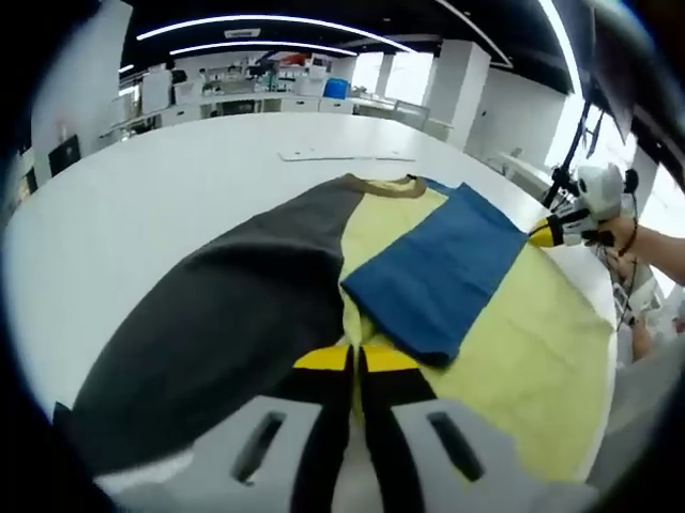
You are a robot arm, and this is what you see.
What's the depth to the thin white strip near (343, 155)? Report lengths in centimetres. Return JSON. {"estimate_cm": 39.2}
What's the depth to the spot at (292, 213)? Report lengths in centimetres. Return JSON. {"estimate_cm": 21.6}
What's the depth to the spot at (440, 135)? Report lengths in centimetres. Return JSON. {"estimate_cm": 346.7}
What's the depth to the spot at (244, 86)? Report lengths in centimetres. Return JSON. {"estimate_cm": 244.4}
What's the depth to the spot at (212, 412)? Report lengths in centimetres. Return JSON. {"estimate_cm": 7.9}
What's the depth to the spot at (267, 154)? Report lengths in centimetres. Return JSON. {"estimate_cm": 34.9}
